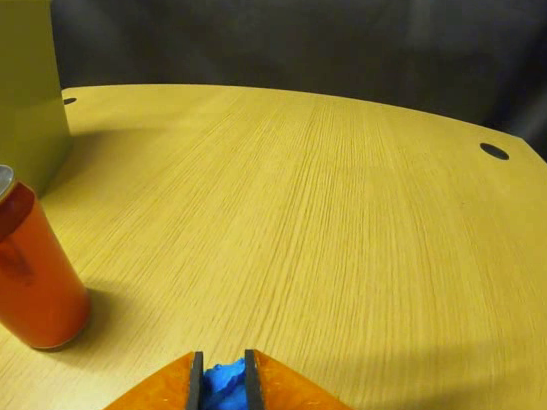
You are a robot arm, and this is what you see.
pixel x=353, y=8 distance from lens ... 0.48 m
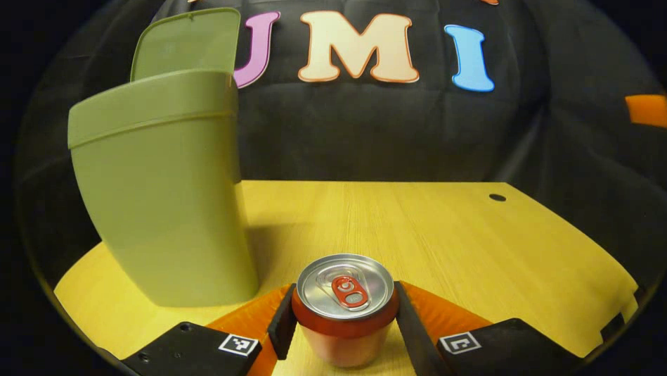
pixel x=400, y=98 distance from lens ... 0.58 m
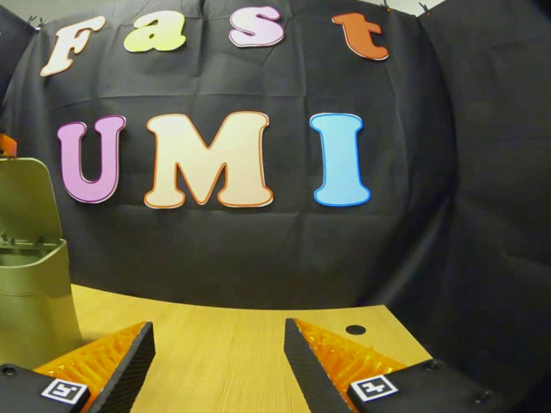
pixel x=349, y=52 distance from lens ... 0.76 m
